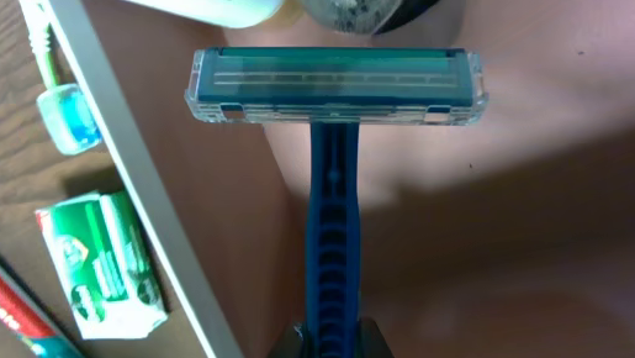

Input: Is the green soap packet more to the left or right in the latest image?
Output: Left.
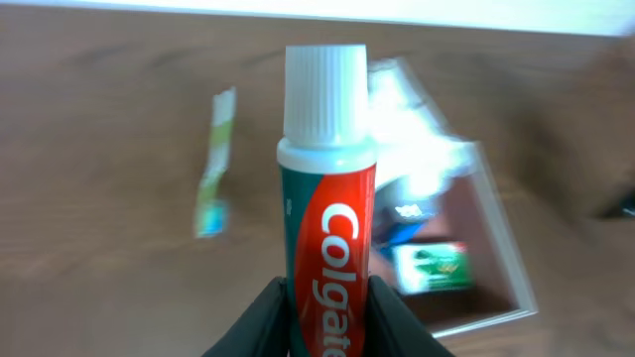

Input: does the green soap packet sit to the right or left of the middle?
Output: Right.
